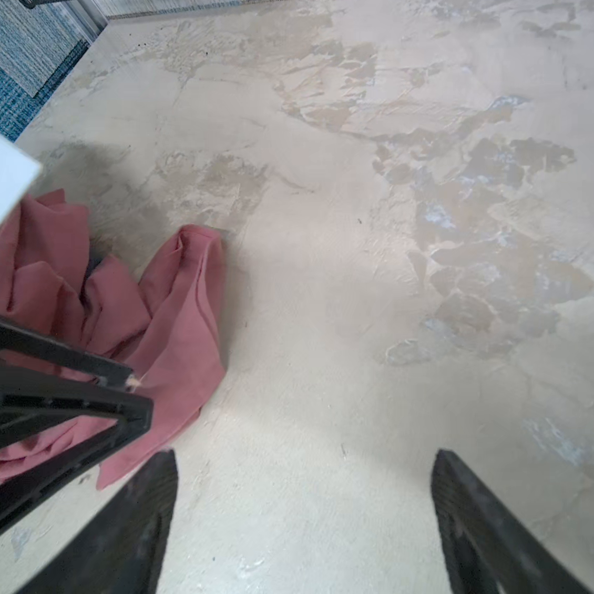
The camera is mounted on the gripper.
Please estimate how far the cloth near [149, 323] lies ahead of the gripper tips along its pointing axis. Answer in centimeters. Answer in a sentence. Ignoring sideways offset, the cloth near [149, 323] is ahead of the fingertips along the gripper's axis by 15.5 centimeters.
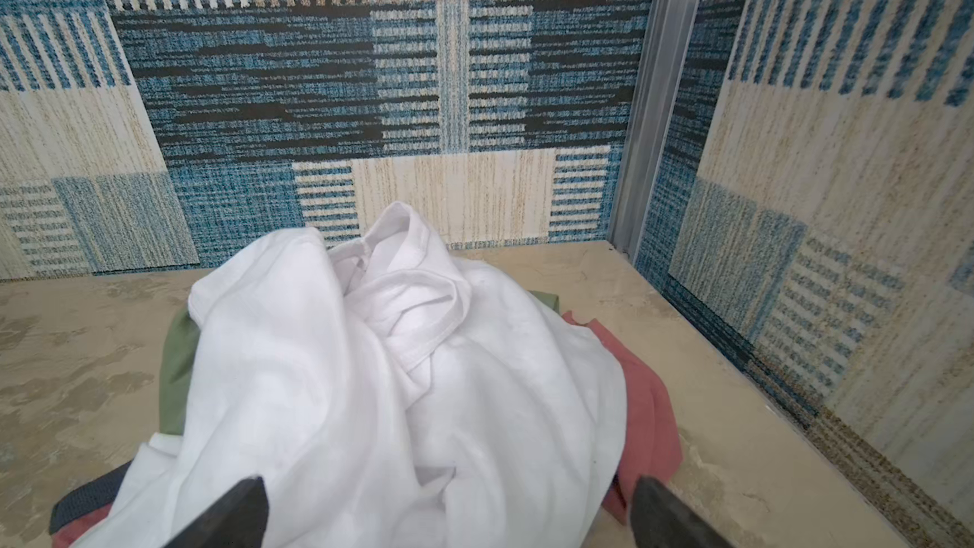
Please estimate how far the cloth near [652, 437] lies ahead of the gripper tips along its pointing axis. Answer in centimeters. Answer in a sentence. Ignoring sideways offset, the cloth near [652, 437] is ahead of the fingertips along the gripper's axis by 9.8 centimeters.
